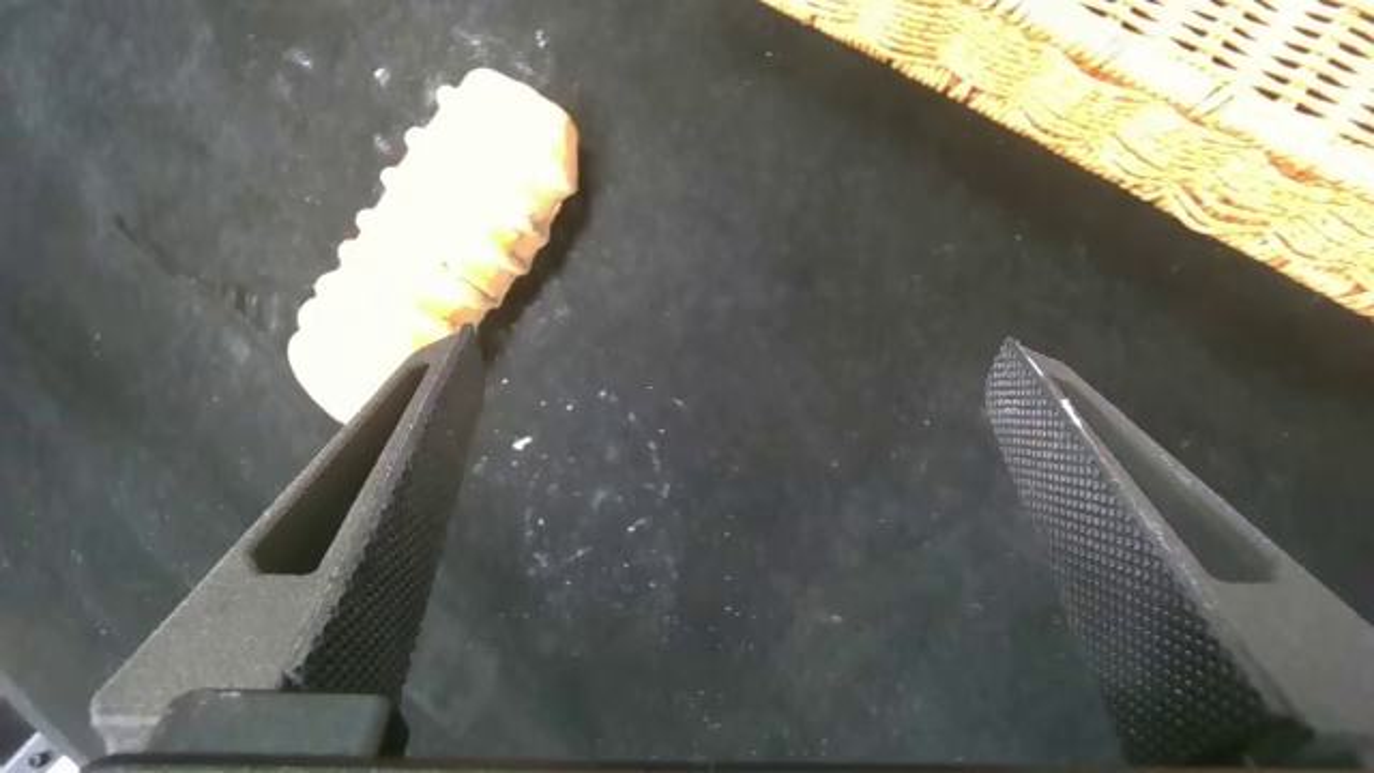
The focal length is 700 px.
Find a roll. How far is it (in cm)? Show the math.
Location: (441, 239)
Endpoints: (332, 415), (535, 94)
Size in pixels = sqrt((535 - 332)^2 + (415 - 94)^2) = 380 px
Actual size: about 15.1 cm
Depth = focal length * actual size / size in pixels = 700 * 15.1 / 380 = 27.8 cm
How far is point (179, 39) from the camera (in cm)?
33.0
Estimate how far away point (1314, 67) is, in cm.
21.1
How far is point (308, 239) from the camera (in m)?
0.31
